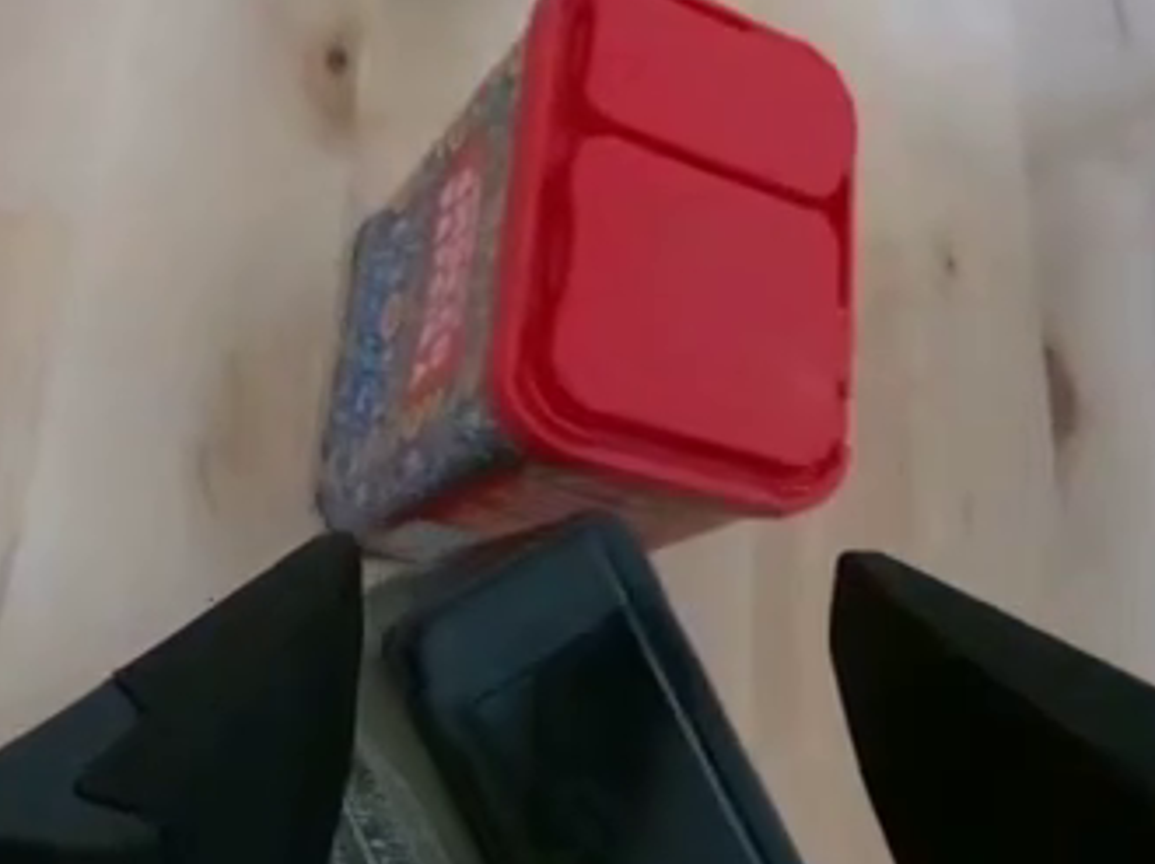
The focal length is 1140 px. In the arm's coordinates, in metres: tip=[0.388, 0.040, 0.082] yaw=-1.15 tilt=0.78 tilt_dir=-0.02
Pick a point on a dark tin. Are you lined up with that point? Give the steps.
Dark tin: at (582, 764)
Going straight down, the gripper lands at: (568, 608)
Gap right in the picture ≈ 0.002 m
Gap up in the picture ≈ -0.016 m
Picture right, in the arm's axes = (cos(yaw), sin(yaw)) = (cos(-1.15), sin(-1.15)) = (0.408, -0.913)
Picture up, in the arm's axes = (-sin(yaw), cos(yaw)) = (0.913, 0.408)
Move = gap right * picture right + gap up * picture up = 0.002 * (0.408, -0.913) + (-0.016) * (0.913, 0.408) = (-0.014, -0.008) m
Goal = tip + move = (0.388, 0.040) + (-0.014, -0.008) = (0.374, 0.032) m
Length of the move = sqrt((-0.014)^2 + (-0.008)^2) = 0.016 m
Lined up (within 0.02 m)? 0.016 < 0.02, so yes
